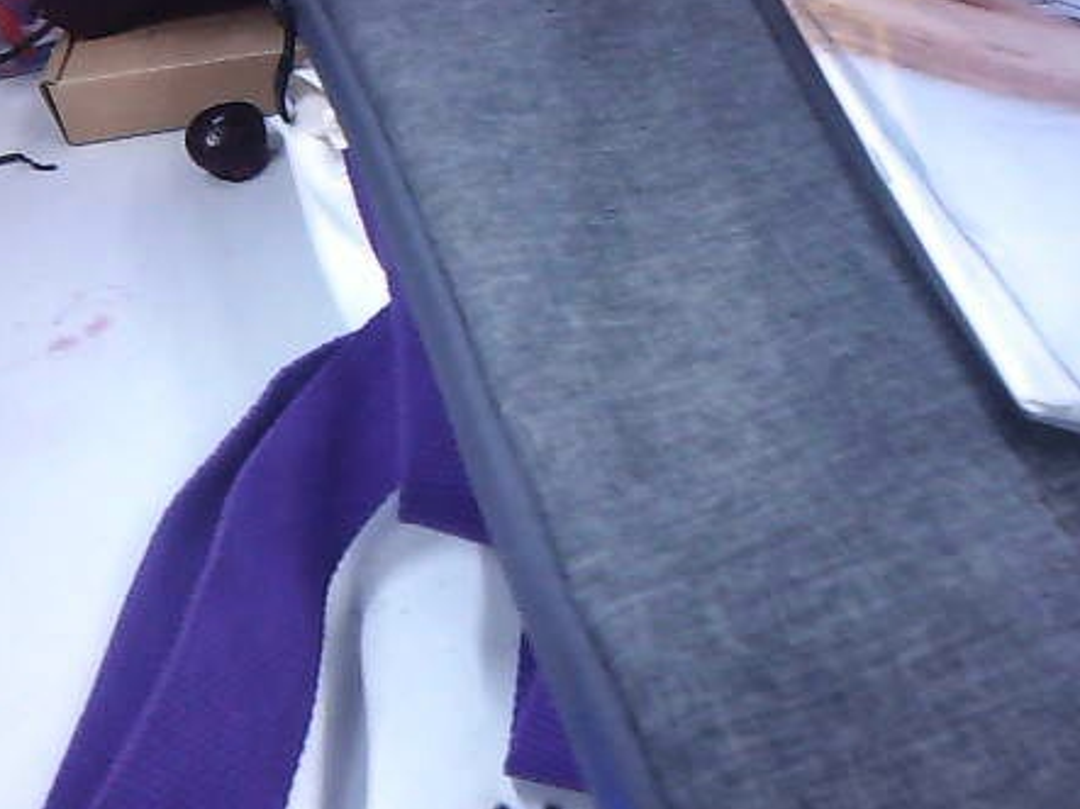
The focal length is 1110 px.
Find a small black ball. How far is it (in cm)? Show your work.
Position in the image: (227, 140)
Edges: (188, 155), (267, 132)
Span in the image = √((267 - 188)² + (155 - 132)²) = 82 px
Actual span ≈ 3.0 cm
Depth = focal length × actual span / span in the image = 1110 × 3.0 / 82 = 40.6 cm
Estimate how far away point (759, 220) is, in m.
0.224
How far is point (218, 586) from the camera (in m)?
0.209
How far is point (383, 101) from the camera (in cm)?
26.2
